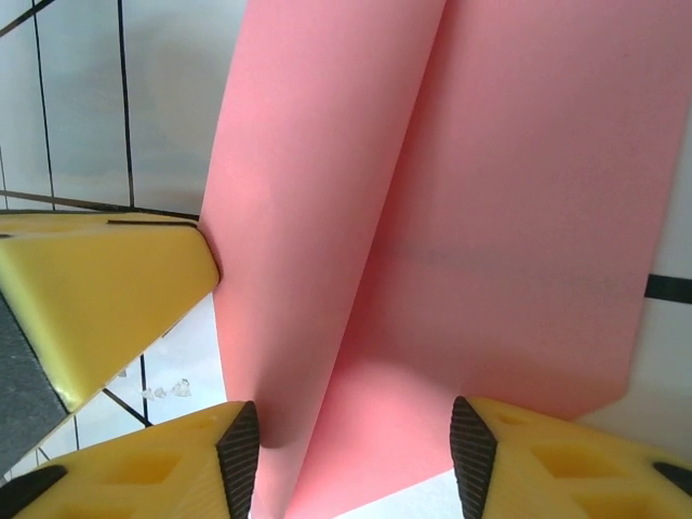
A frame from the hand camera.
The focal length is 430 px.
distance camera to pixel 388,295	4 inches
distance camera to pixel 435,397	4 inches
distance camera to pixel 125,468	3 inches
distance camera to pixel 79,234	3 inches
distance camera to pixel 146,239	4 inches
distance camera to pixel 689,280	3 inches
